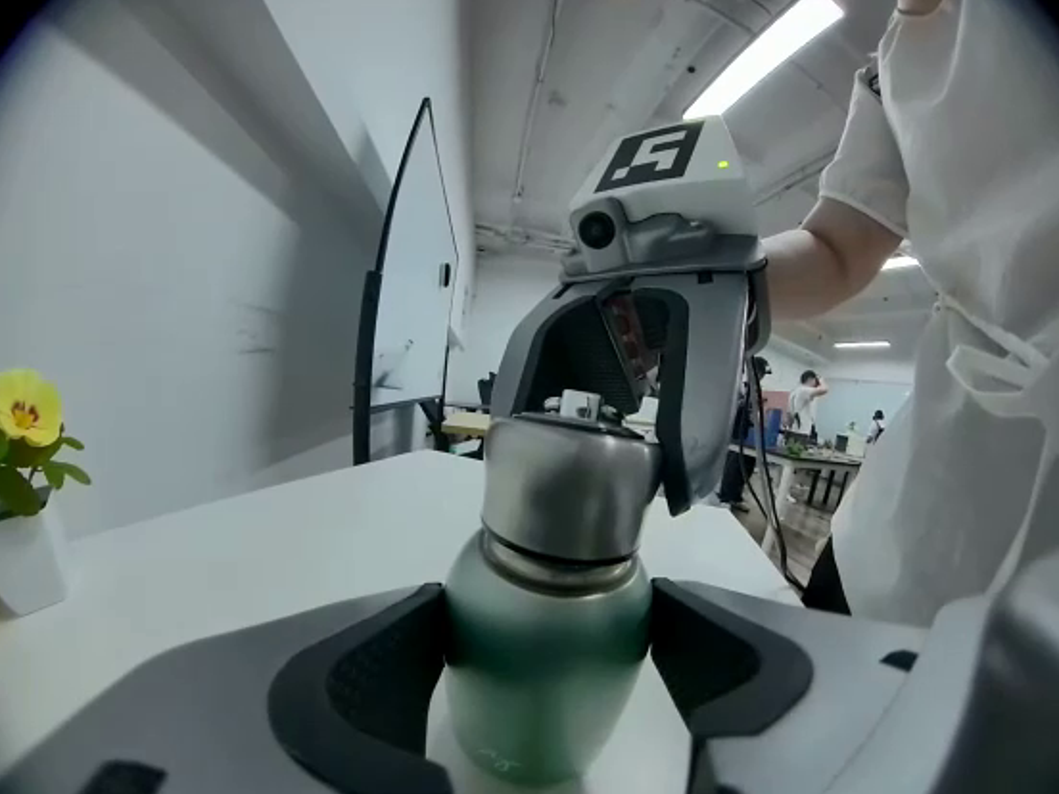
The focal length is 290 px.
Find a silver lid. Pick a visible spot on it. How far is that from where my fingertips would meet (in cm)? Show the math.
Where the fingertips would meet: at (563, 574), depth ≈ 11.0 cm
Silver lid: at (568, 486), depth ≈ 7.6 cm
Ahead = object depth − fingertip depth = 7.6 − 11.0 = -3.4 cm
Right of the fingertips ≈ -0.1 cm
Down from the fingertips ≈ -4.1 cm
Straight-line distance = √(ahead² + right² + down²) = √((-3.4)² + (-0.1)² + (-4.1)²) = 5.3 cm
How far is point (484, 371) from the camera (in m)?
4.507
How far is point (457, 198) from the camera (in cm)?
201.0
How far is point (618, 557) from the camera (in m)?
0.083
